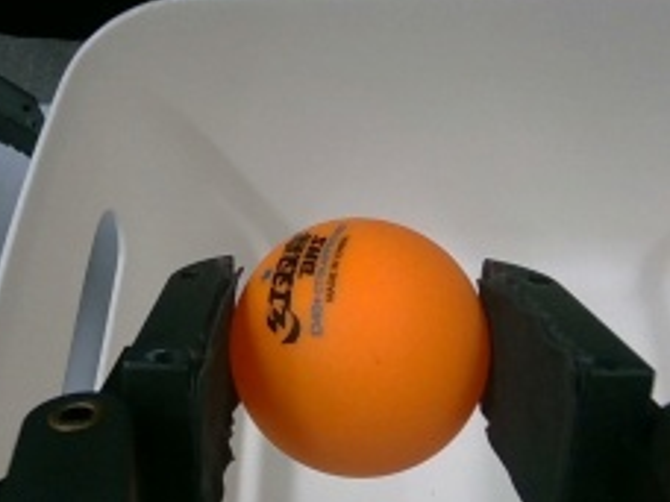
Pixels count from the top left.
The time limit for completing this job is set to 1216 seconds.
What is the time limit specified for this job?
1216 seconds
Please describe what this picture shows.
The picture shows an orange ball with dark printed lettering held between two dark gripper jaws, with a white plastic container behind it.
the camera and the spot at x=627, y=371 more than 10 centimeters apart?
No
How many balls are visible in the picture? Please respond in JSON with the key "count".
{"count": 1}
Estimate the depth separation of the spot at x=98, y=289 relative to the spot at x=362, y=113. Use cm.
7 centimeters farther.
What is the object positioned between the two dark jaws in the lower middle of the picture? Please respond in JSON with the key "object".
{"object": "orange ping-pong ball"}
